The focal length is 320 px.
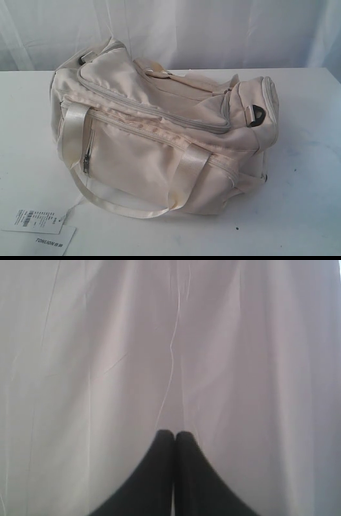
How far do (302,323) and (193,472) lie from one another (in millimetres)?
794

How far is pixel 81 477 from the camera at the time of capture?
0.819 metres

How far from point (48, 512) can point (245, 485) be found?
0.496 meters

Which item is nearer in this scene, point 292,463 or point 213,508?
point 213,508

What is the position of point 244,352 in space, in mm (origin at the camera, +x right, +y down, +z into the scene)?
(186, -89, 793)

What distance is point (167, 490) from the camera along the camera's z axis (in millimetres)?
83

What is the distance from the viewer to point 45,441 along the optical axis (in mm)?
843

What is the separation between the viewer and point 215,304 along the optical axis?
80.7 cm

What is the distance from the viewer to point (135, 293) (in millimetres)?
799

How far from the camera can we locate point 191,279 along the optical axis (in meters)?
0.809

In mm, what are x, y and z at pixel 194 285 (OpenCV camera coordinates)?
(62, -263, 808)

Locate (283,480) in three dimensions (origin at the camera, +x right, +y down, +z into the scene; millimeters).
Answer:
(270, 220, 776)

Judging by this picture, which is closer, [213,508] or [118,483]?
[213,508]

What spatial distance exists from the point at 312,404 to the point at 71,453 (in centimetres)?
60.9

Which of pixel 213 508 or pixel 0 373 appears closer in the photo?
pixel 213 508

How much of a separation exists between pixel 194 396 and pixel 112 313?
11.79 inches

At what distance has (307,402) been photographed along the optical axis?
77.8 cm

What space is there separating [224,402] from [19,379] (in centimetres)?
52.7

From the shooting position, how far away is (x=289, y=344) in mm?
779

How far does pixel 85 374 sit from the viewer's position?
822 mm

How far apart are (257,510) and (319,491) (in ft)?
0.500
